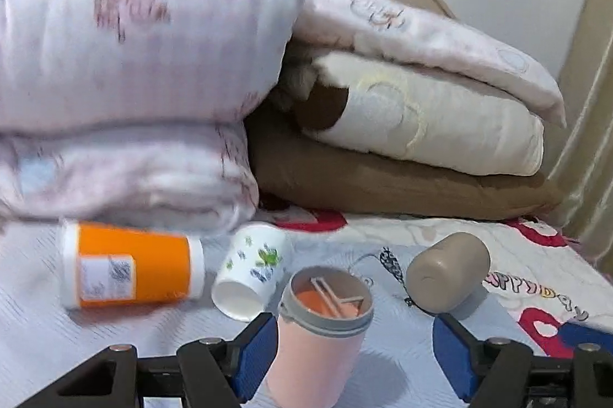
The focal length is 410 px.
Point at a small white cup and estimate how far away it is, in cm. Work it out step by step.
Location: (258, 254)
Edges: (233, 318), (271, 225)
Size in pixels = sqrt((271 - 233)^2 + (318 - 225)^2) = 100 px
Actual size ≈ 10.1 cm
Distance from the camera = focal length * actual size / size in pixels = 410 * 10.1 / 100 = 41.4 cm
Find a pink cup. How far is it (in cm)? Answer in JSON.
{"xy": [326, 309], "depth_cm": 27.4}
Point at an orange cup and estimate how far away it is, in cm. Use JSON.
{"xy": [108, 264], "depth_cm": 30.9}
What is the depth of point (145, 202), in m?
0.441
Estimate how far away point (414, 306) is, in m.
0.486
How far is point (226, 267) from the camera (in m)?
0.376
